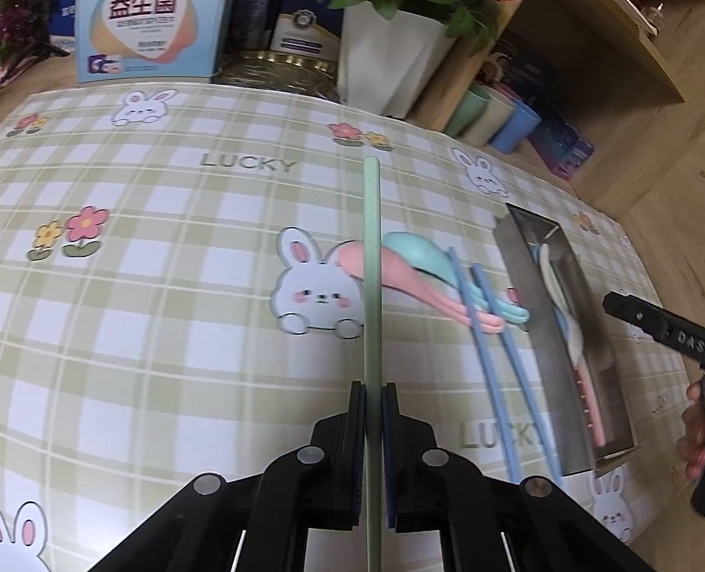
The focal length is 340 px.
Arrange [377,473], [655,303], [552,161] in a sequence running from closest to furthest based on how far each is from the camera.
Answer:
[377,473], [655,303], [552,161]

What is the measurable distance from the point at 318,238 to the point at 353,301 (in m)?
0.062

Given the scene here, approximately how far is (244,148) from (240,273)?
0.156 metres

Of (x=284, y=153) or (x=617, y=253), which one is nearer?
(x=284, y=153)

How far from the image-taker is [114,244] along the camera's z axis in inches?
8.26

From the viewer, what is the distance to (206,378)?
0.184 metres

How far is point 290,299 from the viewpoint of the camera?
9.15 inches

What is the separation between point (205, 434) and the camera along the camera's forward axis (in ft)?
0.543

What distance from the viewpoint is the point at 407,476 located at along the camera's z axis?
0.073m

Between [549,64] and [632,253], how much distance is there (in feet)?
1.594

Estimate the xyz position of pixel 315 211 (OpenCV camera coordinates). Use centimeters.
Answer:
(-3.2, -6.5, 28.8)

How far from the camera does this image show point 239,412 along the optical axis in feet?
0.590

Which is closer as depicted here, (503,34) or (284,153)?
(284,153)

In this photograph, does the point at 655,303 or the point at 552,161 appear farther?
the point at 552,161

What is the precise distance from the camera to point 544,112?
64.6 centimetres

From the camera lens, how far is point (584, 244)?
1.479 ft

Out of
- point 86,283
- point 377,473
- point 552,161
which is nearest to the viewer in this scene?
point 377,473

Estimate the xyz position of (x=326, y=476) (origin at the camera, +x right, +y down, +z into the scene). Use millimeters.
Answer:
(-7, 47, 74)

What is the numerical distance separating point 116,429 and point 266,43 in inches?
27.30

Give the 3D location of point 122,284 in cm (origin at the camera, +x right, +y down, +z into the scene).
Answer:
(-16.2, -0.3, 19.6)

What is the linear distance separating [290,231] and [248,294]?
6.9 centimetres

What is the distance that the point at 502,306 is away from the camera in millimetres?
281

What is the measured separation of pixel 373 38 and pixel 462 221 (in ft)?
0.890
